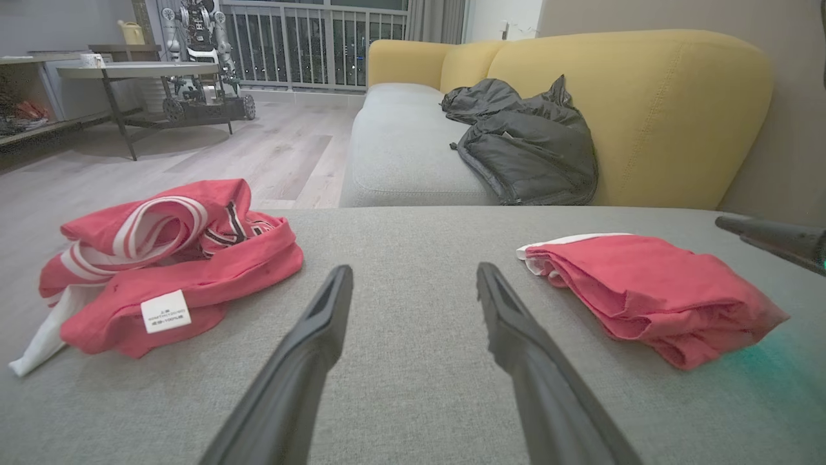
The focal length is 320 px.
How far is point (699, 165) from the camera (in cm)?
64.8
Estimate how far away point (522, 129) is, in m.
0.713
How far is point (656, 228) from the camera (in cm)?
45.5
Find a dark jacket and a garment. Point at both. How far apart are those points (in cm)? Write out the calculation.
Dark jacket: at (526, 146), depth ≈ 67.0 cm
Garment: at (669, 301), depth ≈ 22.9 cm
Offset in the image plane ≈ 22.8 cm
Depth offset = 67.0 - 22.9 = 44.1 cm
Total distance = √(offset in the image plane² + depth offset²) = √(22.8² + 44.1²) = 49.6 cm
